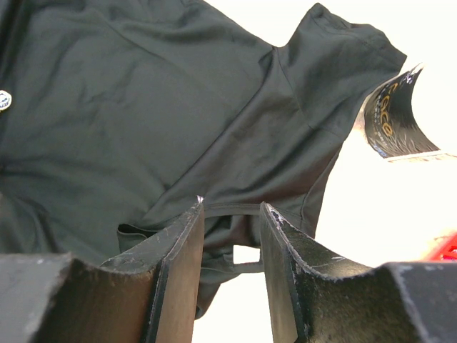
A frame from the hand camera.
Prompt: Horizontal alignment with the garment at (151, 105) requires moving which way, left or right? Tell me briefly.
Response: From what I can see, left.

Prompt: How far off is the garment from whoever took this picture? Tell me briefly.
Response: I'd say 334 mm.

